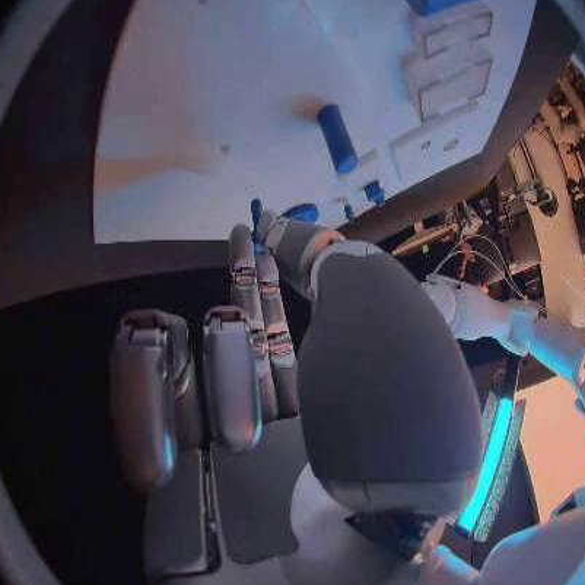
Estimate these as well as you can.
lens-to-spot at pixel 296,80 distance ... 9 cm
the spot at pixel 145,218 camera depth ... 16 cm
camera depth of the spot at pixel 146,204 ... 14 cm
